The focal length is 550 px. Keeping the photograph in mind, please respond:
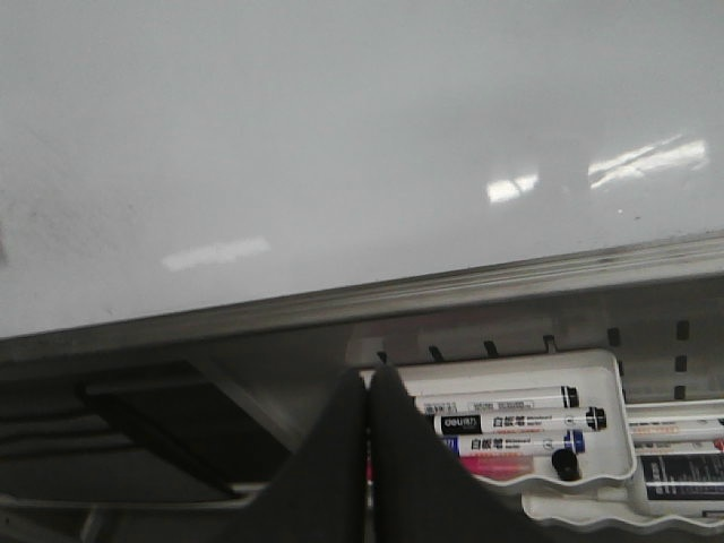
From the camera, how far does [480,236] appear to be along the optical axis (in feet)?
0.89

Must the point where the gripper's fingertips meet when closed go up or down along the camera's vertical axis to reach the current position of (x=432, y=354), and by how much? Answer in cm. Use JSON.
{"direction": "down", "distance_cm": 3.9}

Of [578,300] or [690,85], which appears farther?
[578,300]

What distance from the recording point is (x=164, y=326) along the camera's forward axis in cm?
34.1

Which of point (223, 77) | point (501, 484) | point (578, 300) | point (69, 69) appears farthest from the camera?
point (501, 484)

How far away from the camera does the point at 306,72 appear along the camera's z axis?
0.28 meters

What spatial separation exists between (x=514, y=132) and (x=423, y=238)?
0.07 metres

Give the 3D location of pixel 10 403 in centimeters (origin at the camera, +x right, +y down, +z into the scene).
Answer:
(-34.8, 14.0, 54.7)

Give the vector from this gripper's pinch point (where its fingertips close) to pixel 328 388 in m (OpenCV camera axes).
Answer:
(-0.033, 0.078, 0.357)

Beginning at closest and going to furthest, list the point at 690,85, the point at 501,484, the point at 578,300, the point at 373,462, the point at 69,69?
the point at 373,462 → the point at 690,85 → the point at 578,300 → the point at 69,69 → the point at 501,484

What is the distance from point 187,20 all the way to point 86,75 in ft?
0.25

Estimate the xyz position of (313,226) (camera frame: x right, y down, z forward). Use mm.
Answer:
(-28, -18, 299)

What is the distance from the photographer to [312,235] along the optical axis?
30.0 centimetres

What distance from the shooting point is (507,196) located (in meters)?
0.26

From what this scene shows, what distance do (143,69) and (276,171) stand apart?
9.9 cm

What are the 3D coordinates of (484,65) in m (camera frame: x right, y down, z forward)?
(0.054, -0.090, 0.257)

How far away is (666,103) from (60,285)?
0.36 meters

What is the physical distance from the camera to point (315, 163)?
0.958ft

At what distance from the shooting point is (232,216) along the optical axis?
31.4 cm

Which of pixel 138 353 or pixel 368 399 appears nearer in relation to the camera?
pixel 368 399

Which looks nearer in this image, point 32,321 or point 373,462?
point 373,462

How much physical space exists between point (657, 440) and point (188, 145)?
39.4 cm

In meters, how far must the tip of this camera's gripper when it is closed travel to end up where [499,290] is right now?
0.17

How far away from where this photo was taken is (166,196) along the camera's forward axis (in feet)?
1.07

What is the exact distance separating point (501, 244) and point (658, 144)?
0.08 metres

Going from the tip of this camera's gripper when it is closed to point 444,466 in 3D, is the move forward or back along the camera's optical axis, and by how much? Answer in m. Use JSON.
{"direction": "back", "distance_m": 0.041}

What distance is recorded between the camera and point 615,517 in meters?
0.38
